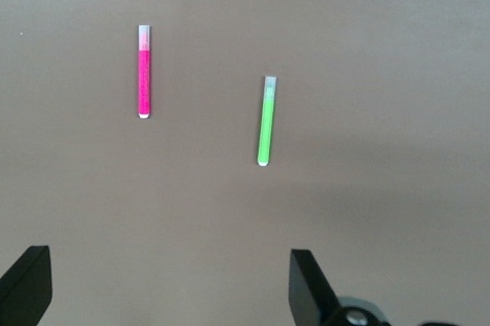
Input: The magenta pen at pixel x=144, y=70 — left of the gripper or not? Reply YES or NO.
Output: YES.
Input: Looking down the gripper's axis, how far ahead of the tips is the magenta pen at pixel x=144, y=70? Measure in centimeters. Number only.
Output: 43.5
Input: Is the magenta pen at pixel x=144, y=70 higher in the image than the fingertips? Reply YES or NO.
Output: YES.
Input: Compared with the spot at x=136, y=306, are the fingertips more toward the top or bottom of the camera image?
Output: Top.
